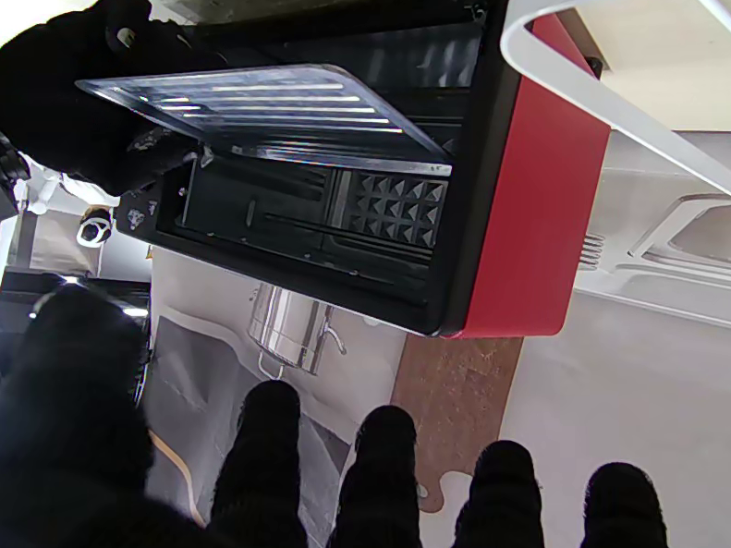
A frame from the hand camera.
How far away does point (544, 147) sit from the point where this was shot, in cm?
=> 26.2
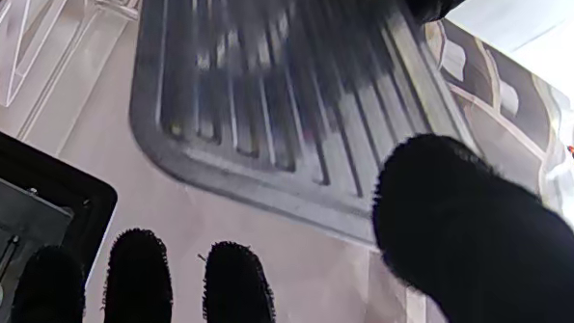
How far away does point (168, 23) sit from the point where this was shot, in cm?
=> 16.9
